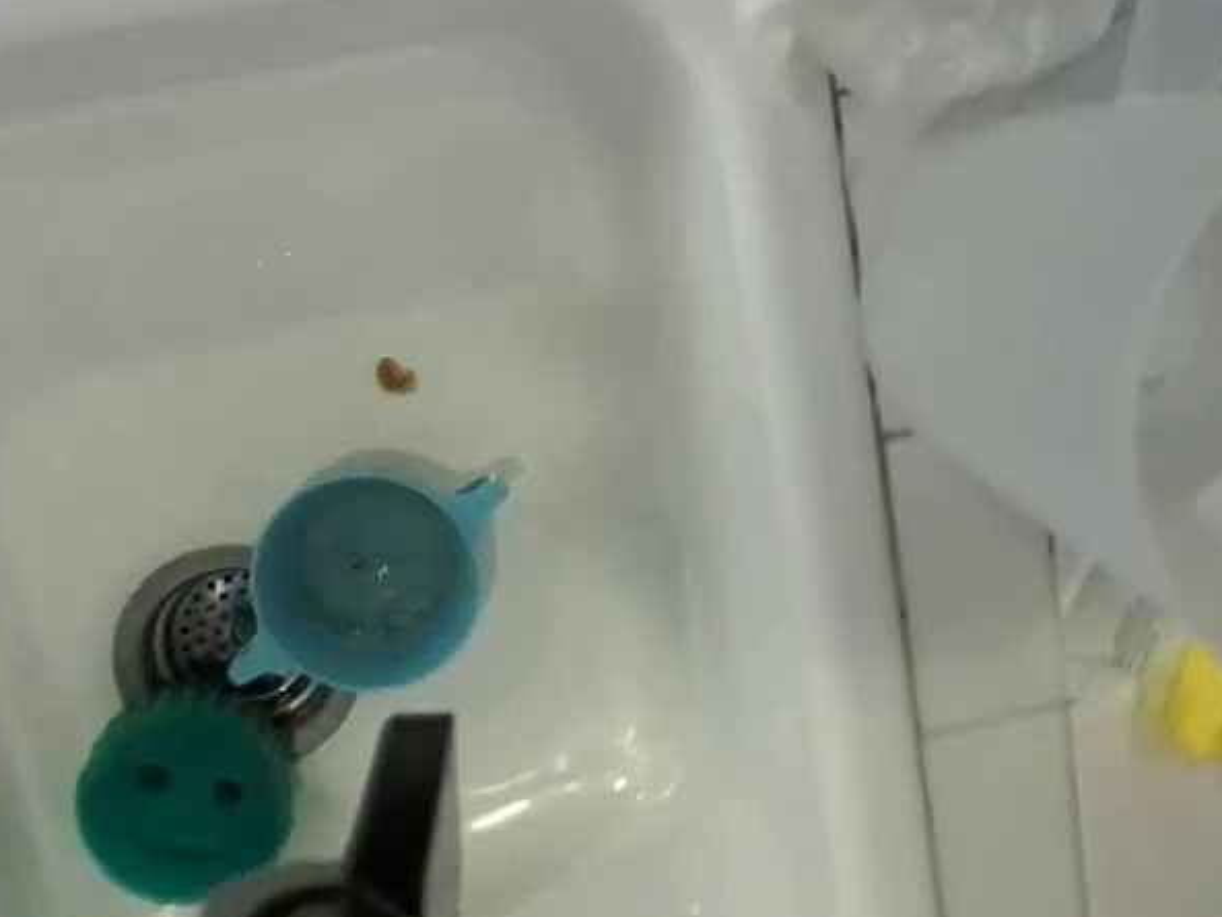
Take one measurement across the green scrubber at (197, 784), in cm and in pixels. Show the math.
True span ≈ 10.0 cm
Edges: (84, 848), (279, 740)
Span in pixels = sqrt((279 - 84)^2 + (848 - 740)^2) = 223 px
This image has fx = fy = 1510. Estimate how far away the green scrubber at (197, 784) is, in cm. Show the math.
Distance = focal length * true span / span in pixels = 1510 * 10.0 / 223 = 67.7 cm
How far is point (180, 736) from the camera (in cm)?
67.1
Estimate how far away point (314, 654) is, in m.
0.634
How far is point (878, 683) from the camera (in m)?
0.520
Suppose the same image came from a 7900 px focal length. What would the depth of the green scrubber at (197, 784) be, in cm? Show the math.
Distance = focal length * true span / span in pixels = 7900 * 10.0 / 223 = 354.3 cm
